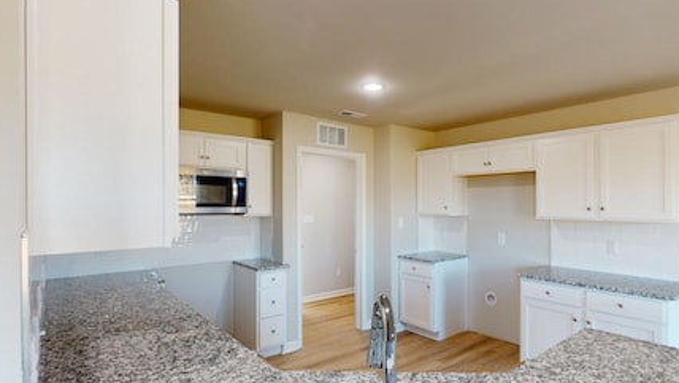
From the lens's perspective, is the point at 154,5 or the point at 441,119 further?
the point at 441,119

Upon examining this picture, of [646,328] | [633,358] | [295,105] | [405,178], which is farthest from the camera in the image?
[405,178]

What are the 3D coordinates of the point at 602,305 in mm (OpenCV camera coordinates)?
(1976, 858, 2617)

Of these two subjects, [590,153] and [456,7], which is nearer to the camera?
[456,7]

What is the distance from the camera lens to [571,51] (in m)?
2.19

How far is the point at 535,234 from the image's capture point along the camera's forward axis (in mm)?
3629

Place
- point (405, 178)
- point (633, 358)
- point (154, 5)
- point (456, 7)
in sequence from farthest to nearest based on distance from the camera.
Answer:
point (405, 178), point (456, 7), point (633, 358), point (154, 5)

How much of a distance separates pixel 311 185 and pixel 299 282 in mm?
2162

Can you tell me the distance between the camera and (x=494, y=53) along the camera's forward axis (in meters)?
2.27

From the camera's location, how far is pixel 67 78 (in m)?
0.95

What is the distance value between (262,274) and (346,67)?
2.05 metres

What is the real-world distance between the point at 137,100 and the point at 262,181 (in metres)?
2.95

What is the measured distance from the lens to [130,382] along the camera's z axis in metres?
1.24

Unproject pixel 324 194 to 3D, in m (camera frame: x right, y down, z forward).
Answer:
(-0.19, 0.06, 6.00)

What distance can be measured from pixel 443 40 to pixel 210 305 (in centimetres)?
324

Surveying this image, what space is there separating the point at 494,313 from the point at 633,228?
1675 millimetres

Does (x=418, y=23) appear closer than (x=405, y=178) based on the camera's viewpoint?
Yes

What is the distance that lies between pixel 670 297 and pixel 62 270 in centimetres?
450

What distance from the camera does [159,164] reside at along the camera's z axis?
106 cm

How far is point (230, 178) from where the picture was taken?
12.2ft

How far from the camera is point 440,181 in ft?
14.1

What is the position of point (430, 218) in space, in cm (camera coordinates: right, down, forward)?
(118, 35, 469)

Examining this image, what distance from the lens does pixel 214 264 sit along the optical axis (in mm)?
3967
